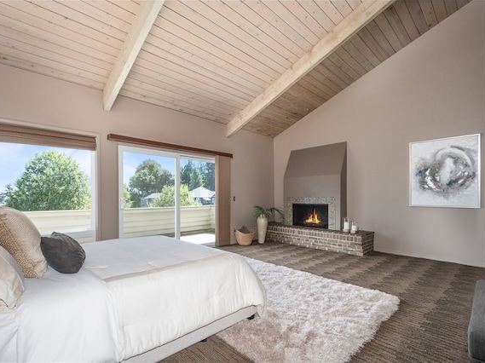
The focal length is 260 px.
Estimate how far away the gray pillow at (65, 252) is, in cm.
161.0
